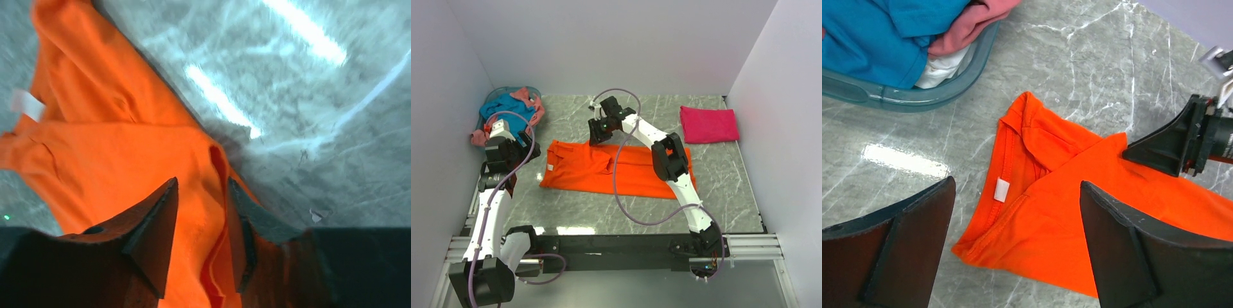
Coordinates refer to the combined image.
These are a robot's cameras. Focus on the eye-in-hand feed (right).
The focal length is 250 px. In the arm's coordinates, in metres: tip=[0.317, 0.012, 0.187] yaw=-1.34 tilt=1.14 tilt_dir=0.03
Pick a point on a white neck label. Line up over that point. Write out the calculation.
White neck label: at (1002, 189)
Spot straight below the gripper: (966, 198)
Offset right in the image ≈ 0.043 m
Offset up in the image ≈ 0.012 m
Image right, in the arm's axes = (cos(yaw), sin(yaw)) = (cos(-1.34), sin(-1.34)) = (0.229, -0.973)
Image up, in the arm's axes = (-sin(yaw), cos(yaw)) = (0.973, 0.229)
Move = offset right × image right + offset up × image up = 0.043 × (0.229, -0.973) + 0.012 × (0.973, 0.229) = (0.022, -0.039) m
Target = tip + move = (0.317, 0.012) + (0.022, -0.039) = (0.339, -0.027) m
Distance to move = √(0.022² + (-0.039)²) = 0.045 m
Lined up already (within 0.02 m)? 0.045 ≥ 0.02, so no
